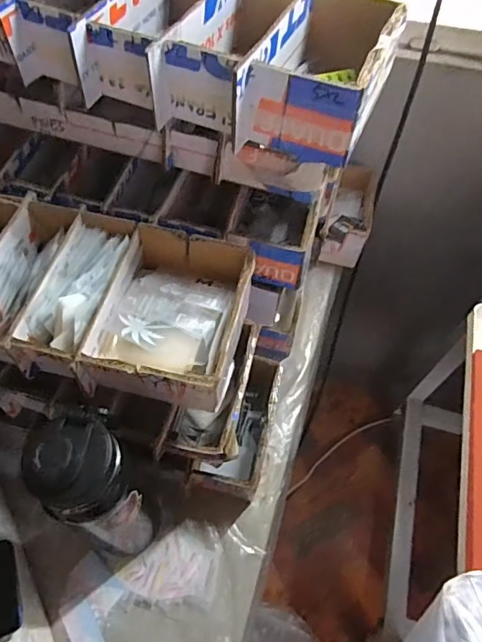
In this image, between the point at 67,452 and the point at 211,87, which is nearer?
the point at 67,452

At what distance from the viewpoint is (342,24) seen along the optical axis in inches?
18.74

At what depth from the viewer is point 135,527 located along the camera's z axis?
21.69 inches

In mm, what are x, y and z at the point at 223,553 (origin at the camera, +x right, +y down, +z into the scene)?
(-20, 267, 554)

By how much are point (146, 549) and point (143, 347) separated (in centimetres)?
25.9

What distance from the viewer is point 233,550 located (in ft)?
1.822

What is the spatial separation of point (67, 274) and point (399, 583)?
101.2 cm

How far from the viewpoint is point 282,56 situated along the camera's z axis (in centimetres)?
43.2

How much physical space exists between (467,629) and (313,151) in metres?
0.438

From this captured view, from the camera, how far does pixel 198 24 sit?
421mm

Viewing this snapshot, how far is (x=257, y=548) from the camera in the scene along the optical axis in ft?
1.858

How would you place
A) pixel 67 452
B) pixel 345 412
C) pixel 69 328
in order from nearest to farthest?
pixel 67 452, pixel 69 328, pixel 345 412

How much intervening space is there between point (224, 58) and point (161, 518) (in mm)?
492

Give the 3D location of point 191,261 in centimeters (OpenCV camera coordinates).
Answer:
(-5.4, -6.5, 51.2)

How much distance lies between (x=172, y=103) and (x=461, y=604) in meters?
0.524

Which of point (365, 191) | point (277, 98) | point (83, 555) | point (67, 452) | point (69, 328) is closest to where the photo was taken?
point (67, 452)

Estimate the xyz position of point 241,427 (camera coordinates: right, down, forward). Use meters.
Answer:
(0.001, 0.136, 0.616)

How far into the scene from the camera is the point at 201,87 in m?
0.410

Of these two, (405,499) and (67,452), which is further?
(405,499)

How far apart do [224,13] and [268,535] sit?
574mm

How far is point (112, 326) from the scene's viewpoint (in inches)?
18.29

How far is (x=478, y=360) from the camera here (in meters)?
0.550
